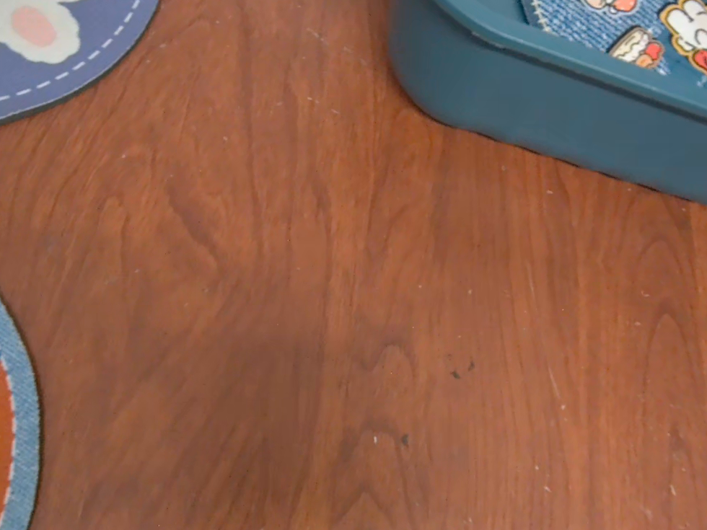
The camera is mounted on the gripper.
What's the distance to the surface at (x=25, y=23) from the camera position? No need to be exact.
22cm
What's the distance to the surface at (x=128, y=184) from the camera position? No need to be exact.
20cm
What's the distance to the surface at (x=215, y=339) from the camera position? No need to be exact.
19cm
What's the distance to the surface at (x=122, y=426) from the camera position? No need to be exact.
17cm
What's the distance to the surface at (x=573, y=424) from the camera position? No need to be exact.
20cm
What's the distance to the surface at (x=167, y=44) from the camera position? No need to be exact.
23cm
